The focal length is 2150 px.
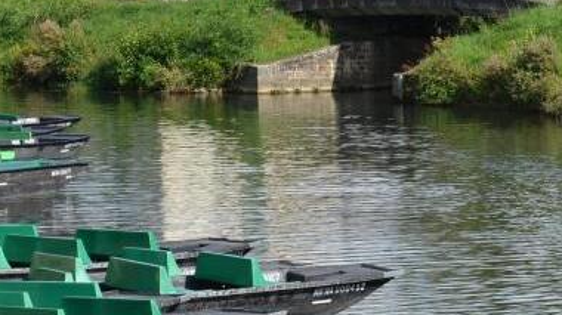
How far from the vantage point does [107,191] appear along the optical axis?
43.8m

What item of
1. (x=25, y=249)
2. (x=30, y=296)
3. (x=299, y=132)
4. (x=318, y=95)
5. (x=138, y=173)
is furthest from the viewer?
(x=318, y=95)

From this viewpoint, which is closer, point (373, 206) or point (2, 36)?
point (373, 206)

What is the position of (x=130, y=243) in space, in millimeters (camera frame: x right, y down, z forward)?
(-2086, 1194, 30036)

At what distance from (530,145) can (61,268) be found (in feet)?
76.9

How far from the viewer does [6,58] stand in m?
74.0

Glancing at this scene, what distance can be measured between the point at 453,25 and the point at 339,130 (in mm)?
14269

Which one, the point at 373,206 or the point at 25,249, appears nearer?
the point at 25,249

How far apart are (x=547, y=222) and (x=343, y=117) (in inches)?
883

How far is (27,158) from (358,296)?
740 inches

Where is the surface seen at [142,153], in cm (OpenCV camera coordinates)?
(-324, -10, 5056)

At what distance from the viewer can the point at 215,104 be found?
65138 millimetres

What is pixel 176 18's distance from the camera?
232 ft

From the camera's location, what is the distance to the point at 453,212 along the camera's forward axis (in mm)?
39108

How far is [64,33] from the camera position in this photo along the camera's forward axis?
72869 millimetres

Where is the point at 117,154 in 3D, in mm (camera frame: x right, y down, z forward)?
(-3834, -70, 50721)

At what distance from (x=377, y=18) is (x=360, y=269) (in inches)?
1675

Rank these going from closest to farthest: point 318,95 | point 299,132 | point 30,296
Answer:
point 30,296 → point 299,132 → point 318,95

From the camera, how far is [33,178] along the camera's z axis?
139 ft

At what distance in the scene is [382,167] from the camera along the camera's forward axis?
46.3m

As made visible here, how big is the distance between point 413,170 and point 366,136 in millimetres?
7900

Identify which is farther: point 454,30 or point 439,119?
point 454,30

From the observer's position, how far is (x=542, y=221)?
123ft
